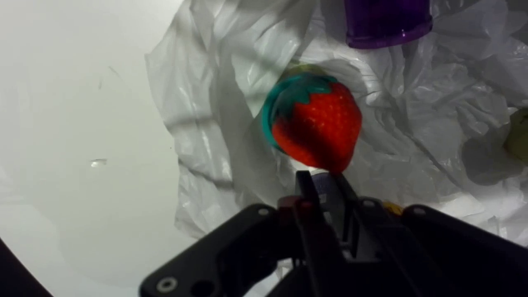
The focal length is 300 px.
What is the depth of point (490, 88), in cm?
19.0
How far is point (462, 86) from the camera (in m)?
0.193
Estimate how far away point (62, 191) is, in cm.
28.1
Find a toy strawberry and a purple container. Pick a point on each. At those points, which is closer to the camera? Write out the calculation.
Toy strawberry: at (324, 124), depth ~ 13.8 cm
Purple container: at (387, 22), depth ~ 15.9 cm
Depths: 13.8 < 15.9
Closer: toy strawberry
